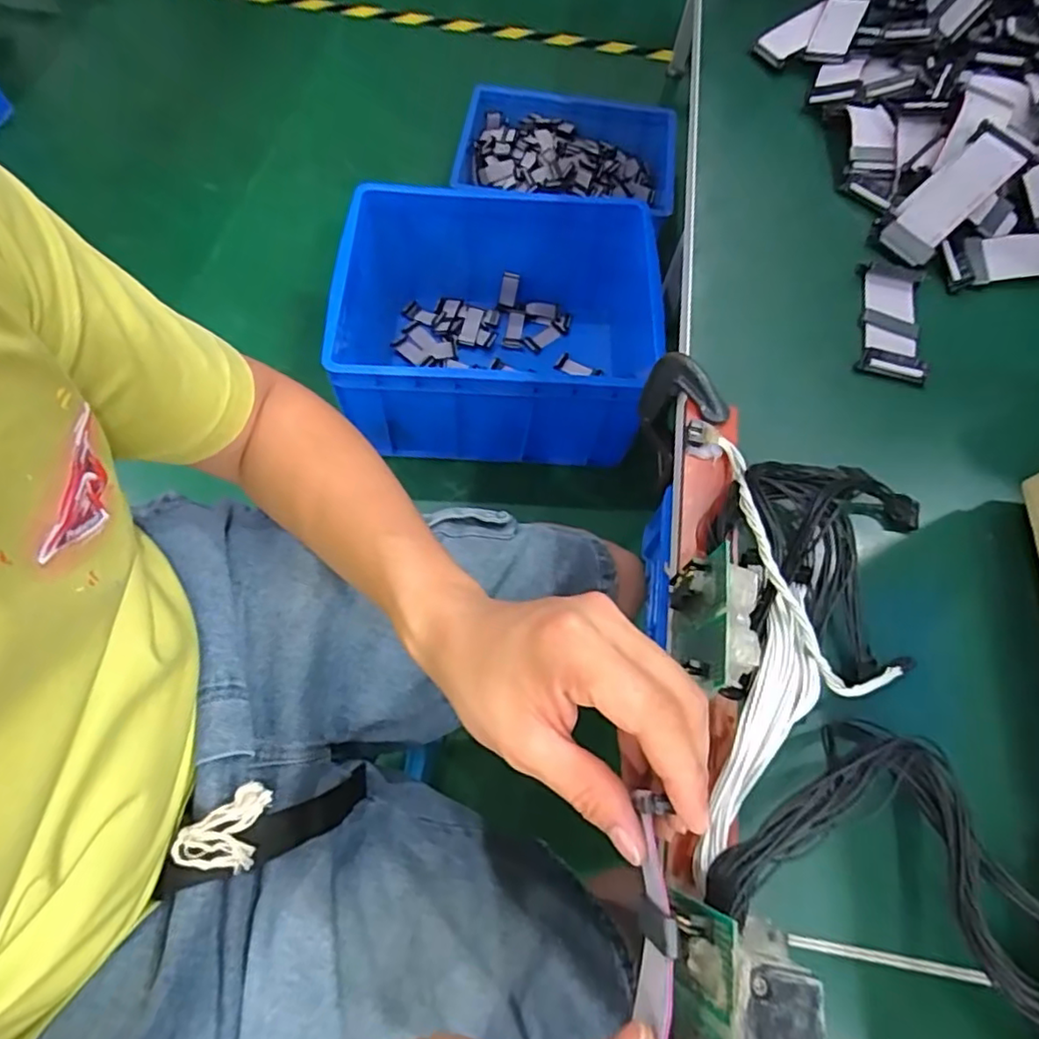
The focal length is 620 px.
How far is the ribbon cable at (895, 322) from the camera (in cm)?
42.5
